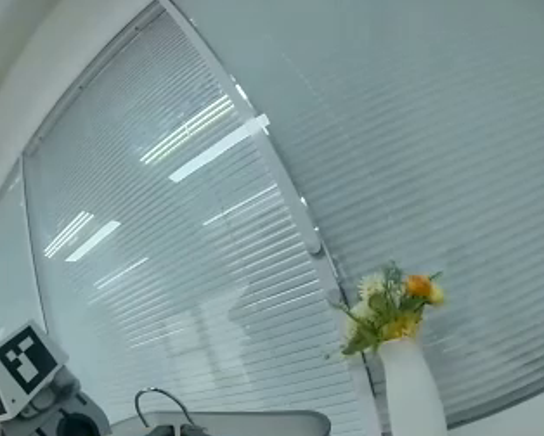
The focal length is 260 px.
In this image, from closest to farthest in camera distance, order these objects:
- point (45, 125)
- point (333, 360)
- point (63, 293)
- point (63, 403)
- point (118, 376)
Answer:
point (63, 403)
point (333, 360)
point (118, 376)
point (63, 293)
point (45, 125)

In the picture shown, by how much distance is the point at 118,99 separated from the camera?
923 millimetres

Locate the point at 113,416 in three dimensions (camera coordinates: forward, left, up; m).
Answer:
(0.608, 0.511, -0.673)

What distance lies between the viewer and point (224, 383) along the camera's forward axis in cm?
56.6

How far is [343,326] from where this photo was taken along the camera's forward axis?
0.525 m

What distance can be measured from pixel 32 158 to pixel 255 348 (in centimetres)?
152.0

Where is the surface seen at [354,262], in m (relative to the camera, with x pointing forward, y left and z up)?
(0.574, -0.176, -0.087)

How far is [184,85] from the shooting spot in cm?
82.5

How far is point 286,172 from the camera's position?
0.643 metres

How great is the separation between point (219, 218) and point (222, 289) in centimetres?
18.3

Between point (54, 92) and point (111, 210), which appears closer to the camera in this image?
point (111, 210)

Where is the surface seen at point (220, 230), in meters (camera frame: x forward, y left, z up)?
(0.666, 0.127, -0.031)

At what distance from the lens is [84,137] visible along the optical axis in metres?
0.948

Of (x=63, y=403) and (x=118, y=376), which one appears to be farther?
(x=118, y=376)

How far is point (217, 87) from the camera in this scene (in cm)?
78.1

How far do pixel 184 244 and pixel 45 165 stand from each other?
38.94 inches

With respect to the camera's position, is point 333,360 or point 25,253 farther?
point 25,253

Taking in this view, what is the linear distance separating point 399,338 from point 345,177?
35.8cm

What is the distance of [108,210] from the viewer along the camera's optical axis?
2.629ft

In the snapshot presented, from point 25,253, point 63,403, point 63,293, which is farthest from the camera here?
point 25,253

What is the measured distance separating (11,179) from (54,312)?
1.031 meters

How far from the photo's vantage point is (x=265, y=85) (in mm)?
740

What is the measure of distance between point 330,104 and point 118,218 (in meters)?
0.700
